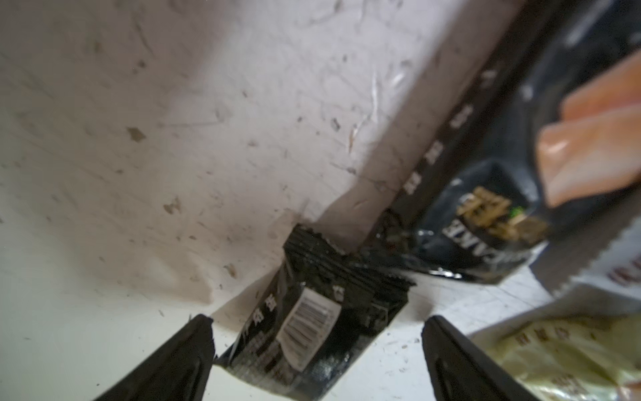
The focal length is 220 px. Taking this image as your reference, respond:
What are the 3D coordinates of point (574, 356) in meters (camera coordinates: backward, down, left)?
(-0.083, 0.055, -0.095)

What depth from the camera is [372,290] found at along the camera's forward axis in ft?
0.252

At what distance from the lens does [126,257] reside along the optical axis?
0.093 m

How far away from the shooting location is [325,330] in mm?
74

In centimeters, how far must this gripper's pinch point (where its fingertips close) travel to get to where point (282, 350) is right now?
2.1

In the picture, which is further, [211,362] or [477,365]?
[211,362]

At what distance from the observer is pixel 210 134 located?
0.204 ft

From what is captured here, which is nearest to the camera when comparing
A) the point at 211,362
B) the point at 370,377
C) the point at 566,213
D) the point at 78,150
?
the point at 566,213

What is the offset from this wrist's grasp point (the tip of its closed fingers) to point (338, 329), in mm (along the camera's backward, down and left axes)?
(21, -10, -6)

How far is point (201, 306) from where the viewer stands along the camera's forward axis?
10.7 centimetres

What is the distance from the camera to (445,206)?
0.166 feet

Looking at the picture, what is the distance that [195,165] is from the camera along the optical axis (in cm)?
6.8

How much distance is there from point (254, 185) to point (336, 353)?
2.35 inches

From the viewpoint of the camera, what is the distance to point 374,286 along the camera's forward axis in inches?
3.04

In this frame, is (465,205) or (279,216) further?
(279,216)

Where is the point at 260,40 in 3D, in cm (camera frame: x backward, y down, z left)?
(-5.0, -3.3, 1.3)

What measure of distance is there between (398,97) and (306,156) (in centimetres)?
2.7

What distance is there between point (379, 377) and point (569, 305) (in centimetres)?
9.8

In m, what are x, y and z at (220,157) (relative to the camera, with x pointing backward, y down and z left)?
(-0.066, -0.012, 0.029)

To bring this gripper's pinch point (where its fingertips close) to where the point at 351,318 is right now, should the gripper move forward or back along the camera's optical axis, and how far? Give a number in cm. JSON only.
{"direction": "back", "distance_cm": 2.1}

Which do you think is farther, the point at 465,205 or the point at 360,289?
the point at 360,289

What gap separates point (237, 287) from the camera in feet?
0.320

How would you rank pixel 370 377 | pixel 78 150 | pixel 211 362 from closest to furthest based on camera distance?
pixel 78 150 → pixel 211 362 → pixel 370 377

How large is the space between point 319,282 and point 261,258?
0.027m

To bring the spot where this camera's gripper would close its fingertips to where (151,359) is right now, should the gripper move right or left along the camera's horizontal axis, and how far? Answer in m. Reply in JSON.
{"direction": "left", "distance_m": 0.052}

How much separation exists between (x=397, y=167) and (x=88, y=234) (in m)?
0.117

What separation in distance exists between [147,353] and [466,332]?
0.598 feet
